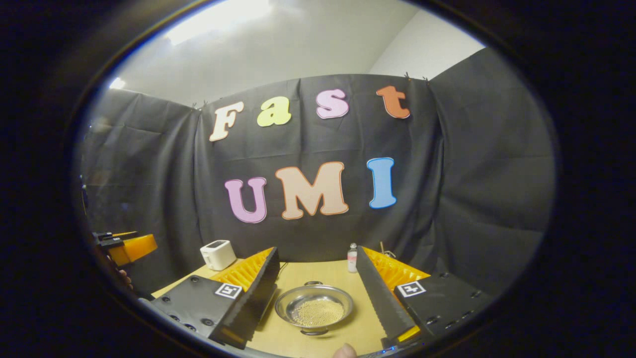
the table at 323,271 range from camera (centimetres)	76.3
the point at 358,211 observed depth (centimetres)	88.3
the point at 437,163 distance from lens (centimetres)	83.4
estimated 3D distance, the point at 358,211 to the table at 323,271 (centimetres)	44.6
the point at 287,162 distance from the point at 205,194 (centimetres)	55.3
